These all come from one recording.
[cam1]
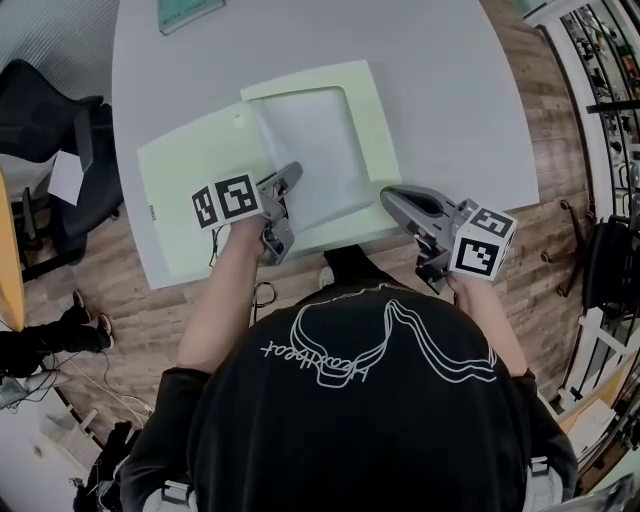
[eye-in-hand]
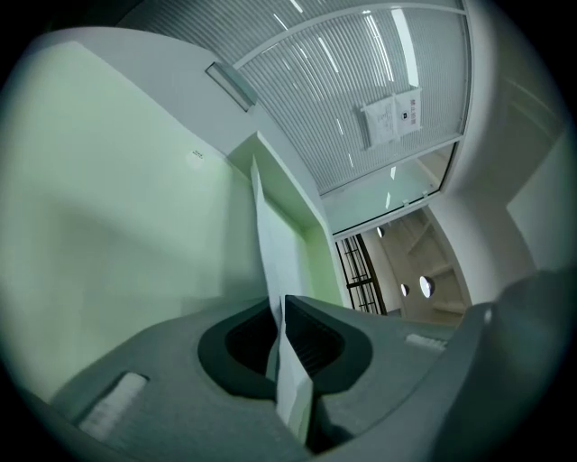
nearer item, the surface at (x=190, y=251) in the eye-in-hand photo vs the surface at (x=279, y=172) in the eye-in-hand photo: surface at (x=190, y=251) in the eye-in-hand photo
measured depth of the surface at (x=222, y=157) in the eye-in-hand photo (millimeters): 158
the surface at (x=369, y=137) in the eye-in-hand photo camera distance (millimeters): 744
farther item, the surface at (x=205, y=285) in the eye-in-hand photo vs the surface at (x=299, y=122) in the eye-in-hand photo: surface at (x=299, y=122) in the eye-in-hand photo
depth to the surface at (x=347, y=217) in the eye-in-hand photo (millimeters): 1619
